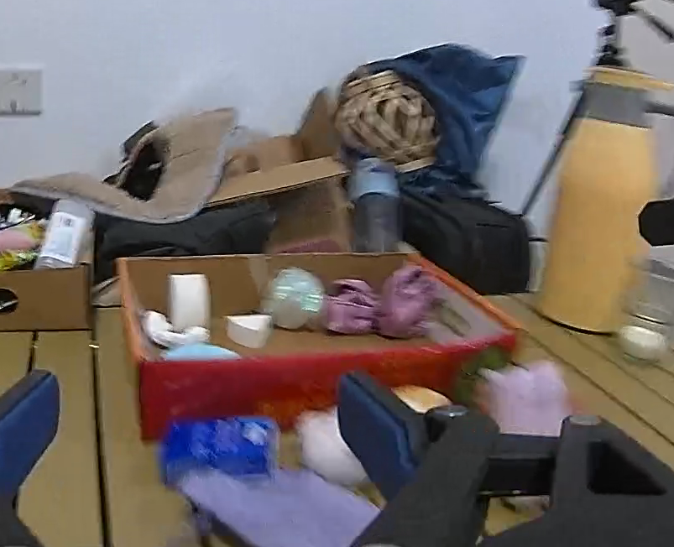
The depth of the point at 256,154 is 43 inches.
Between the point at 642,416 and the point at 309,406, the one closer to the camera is the point at 309,406.
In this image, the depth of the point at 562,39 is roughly 56 inches.
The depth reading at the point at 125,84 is 43 inches.
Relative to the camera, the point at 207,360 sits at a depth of 17 inches.
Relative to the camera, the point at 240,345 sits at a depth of 24 inches.
